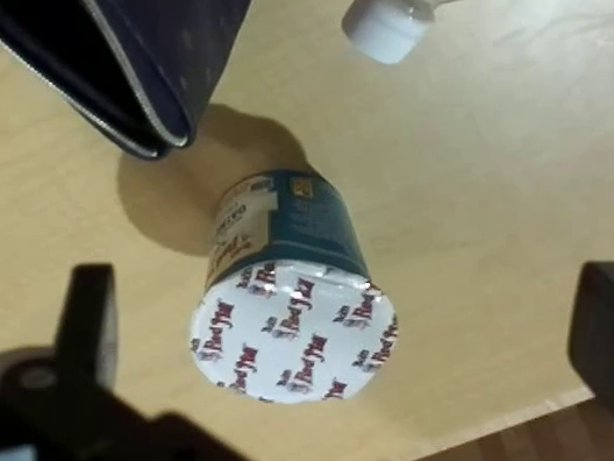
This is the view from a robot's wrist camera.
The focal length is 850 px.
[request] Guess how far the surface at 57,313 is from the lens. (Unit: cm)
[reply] Roughly 50.0 cm from the viewpoint.
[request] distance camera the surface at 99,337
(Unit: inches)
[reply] The camera is 4.9 in from the surface at 99,337.
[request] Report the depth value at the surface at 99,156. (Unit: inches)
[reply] Somewhere near 16.9 in.
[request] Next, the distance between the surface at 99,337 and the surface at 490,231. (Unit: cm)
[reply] It comes to 37.6 cm.
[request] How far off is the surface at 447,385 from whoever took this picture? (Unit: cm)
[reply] I'd estimate 56.3 cm.
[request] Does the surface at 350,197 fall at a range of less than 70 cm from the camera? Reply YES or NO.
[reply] YES
